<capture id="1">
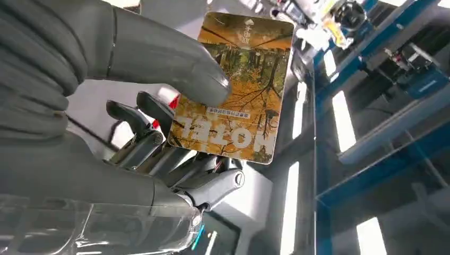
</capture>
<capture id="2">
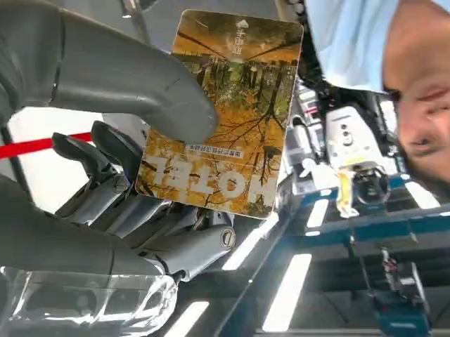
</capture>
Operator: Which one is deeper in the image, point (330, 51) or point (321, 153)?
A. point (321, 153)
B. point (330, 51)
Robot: A. point (321, 153)
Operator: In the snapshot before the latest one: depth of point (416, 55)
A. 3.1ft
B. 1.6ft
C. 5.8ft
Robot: C. 5.8ft
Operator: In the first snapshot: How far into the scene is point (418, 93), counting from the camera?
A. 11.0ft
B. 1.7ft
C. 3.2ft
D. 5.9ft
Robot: D. 5.9ft
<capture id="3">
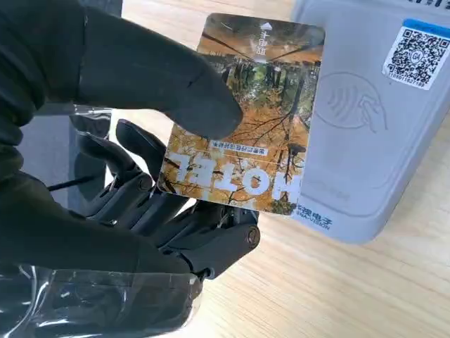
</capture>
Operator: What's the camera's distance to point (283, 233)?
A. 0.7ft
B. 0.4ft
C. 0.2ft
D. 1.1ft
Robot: A. 0.7ft
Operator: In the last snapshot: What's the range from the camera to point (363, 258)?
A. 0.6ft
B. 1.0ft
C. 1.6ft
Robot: A. 0.6ft
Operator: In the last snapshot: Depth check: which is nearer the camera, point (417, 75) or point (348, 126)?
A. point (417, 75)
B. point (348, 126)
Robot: A. point (417, 75)
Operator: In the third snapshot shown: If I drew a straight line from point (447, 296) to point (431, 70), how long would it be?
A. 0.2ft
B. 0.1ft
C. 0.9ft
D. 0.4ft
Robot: D. 0.4ft
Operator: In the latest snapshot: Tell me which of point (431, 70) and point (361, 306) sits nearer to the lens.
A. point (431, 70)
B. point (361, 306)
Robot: A. point (431, 70)
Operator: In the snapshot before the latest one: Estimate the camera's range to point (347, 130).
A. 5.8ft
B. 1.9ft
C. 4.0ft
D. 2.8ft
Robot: A. 5.8ft
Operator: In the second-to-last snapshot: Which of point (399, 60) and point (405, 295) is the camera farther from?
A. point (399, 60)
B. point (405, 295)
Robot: B. point (405, 295)
